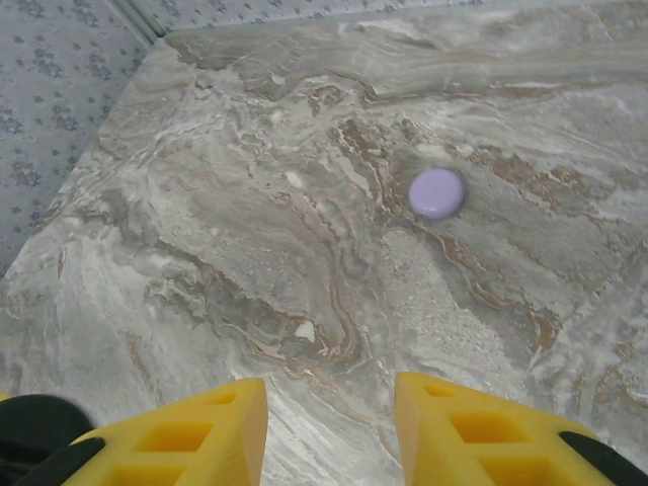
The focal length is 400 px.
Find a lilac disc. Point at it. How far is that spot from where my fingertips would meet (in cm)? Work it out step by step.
Where the fingertips would meet: at (330, 392), depth ≈ 9.4 cm
Lilac disc: at (435, 191), depth ≈ 36.2 cm
Forward = object depth - fingertip depth = 36.2 - 9.4 = 26.8 cm
Right of the fingertips ≈ 10.0 cm
Down from the fingertips ≈ -8.2 cm
Total distance = sqrt(forward^2 + right^2 + down^2) = sqrt(26.8^2 + 10.0^2 + (-8.2)^2) = 29.8 cm
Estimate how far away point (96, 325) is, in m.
0.479
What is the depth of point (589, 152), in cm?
34.0
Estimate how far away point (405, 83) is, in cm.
45.4
